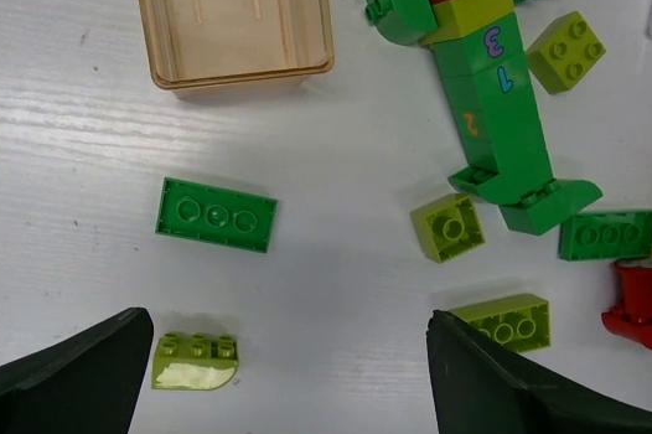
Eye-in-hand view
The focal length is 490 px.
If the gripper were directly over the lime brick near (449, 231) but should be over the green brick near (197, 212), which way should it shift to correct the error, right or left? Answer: left
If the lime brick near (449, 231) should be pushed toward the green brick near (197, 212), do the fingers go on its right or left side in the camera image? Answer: right
